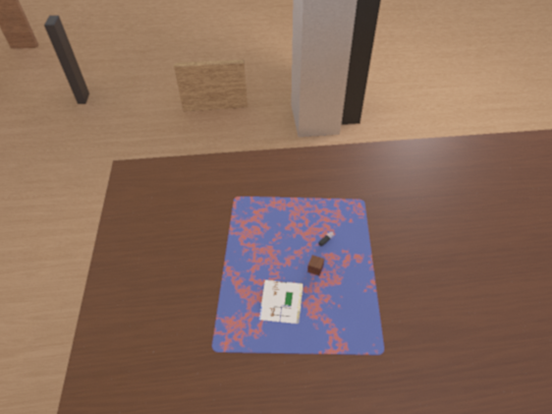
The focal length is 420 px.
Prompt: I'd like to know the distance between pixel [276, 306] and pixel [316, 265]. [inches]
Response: 5 inches

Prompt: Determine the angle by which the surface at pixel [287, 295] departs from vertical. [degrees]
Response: 78°

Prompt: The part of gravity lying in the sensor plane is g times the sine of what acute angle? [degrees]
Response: 42°

